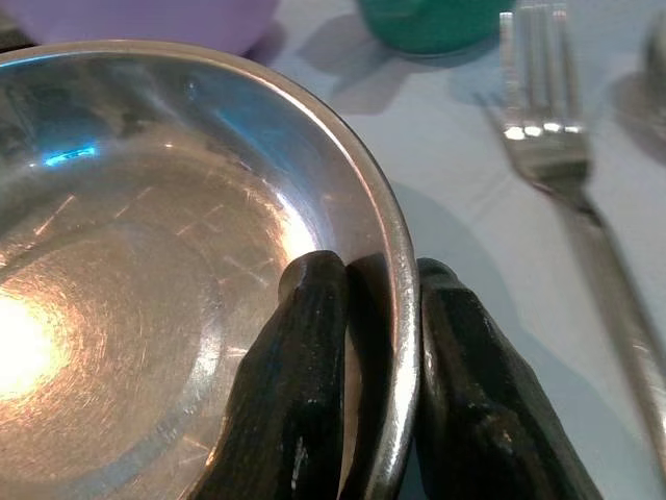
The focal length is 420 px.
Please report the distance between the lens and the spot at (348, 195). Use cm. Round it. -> Depth: 10 cm.
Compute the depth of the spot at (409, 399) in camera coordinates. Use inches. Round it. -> 3 in from the camera.
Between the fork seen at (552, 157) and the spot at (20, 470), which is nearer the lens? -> The spot at (20, 470) is in front.
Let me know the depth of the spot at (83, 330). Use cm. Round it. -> The depth is 12 cm.
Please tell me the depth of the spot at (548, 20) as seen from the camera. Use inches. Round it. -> Around 6 in.
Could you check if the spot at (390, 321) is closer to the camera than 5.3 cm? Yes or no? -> no
